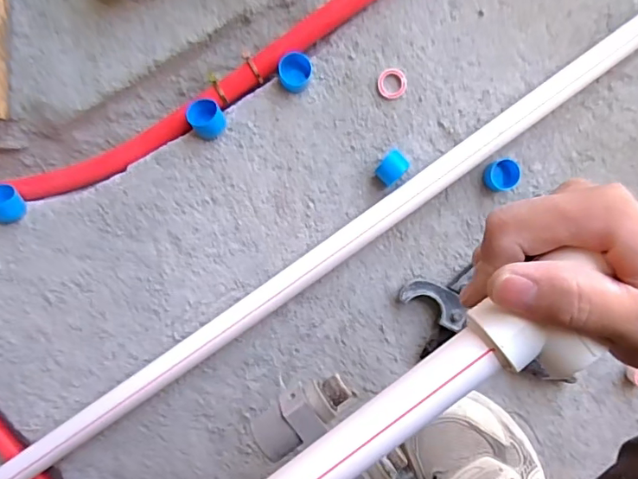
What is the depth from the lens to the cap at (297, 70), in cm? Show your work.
Edge pixels: (294, 51), (294, 93)
Physical span across the view ≈ 3.7 cm
Apparent span = 93 - 51 = 42 px
Focal length ≈ 500 px
Distance from the camera = focal length × physical span / apparent span = 500 × 3.7 / 42 = 44.0 cm
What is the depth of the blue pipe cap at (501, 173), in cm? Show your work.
Edge pixels: (482, 175), (521, 175)
Physical span across the view ≈ 3.6 cm
Apparent span = 521 - 482 = 39 px
Distance from the camera = focal length × physical span / apparent span = 500 × 3.6 / 39 = 46.2 cm
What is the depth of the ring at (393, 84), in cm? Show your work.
Edge pixels: (391, 68), (391, 101)
Physical span across the view ≈ 3.0 cm
Apparent span = 101 - 68 = 33 px
Distance from the camera = focal length × physical span / apparent span = 500 × 3.0 / 33 = 45.5 cm
